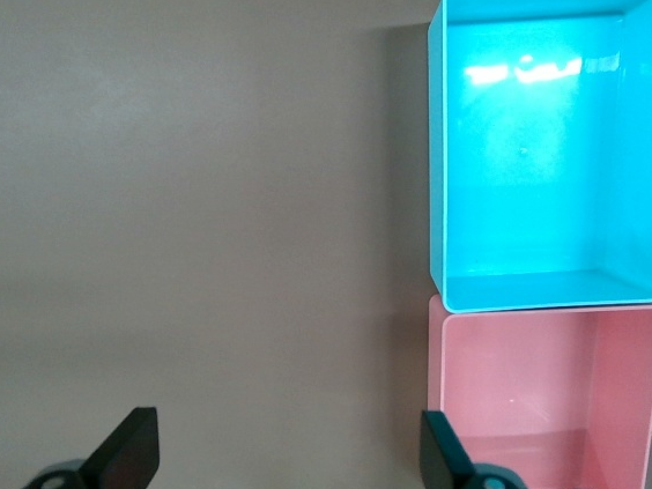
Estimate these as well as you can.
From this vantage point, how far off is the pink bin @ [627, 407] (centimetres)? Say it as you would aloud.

fifty-three centimetres

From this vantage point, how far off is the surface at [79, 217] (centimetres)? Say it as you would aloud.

fifty-five centimetres

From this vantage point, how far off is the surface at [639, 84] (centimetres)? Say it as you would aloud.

forty-nine centimetres

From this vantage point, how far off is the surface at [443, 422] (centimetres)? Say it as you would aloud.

fourteen centimetres

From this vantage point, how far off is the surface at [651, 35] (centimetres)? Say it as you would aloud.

forty-seven centimetres

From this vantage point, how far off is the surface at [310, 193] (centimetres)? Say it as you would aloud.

fifty-four centimetres

